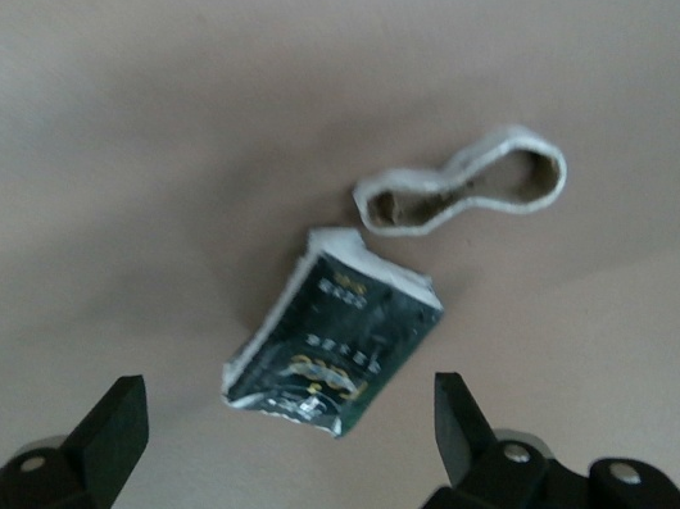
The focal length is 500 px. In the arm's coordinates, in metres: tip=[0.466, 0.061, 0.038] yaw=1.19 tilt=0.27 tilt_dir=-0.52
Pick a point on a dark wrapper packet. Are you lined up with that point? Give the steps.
Dark wrapper packet: at (353, 313)
Spot straight below the gripper: (296, 342)
Error right in the picture ≈ 0.020 m
Error up in the picture ≈ 0.014 m
Picture right, in the arm's axes = (cos(yaw), sin(yaw)) = (cos(1.19), sin(1.19)) = (0.372, 0.928)
Picture up, in the arm's axes = (-sin(yaw), cos(yaw)) = (-0.928, 0.372)
Move = error right × picture right + error up × picture up = 0.020 × (0.372, 0.928) + 0.014 × (-0.928, 0.372) = (-0.006, 0.024) m
Goal = tip + move = (0.466, 0.061) + (-0.006, 0.024) = (0.460, 0.085) m
Distance to move = √((-0.006)² + 0.024²) = 0.025 m
Lined up (within 0.02 m)? 0.025 ≥ 0.02, so no
